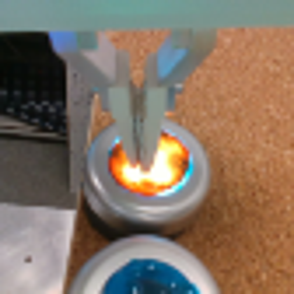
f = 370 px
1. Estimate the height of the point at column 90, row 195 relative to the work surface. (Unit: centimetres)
2.8cm
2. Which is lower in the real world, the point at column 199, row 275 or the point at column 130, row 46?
The point at column 130, row 46
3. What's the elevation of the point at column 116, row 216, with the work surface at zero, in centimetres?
3.1cm
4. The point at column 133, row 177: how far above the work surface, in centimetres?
4.1cm
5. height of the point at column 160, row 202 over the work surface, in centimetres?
3.9cm
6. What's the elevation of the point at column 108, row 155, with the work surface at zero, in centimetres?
4.1cm
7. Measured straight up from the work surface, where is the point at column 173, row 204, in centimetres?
3.8cm
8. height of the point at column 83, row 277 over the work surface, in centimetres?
4.0cm
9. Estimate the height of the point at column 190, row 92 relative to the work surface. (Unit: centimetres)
0.0cm
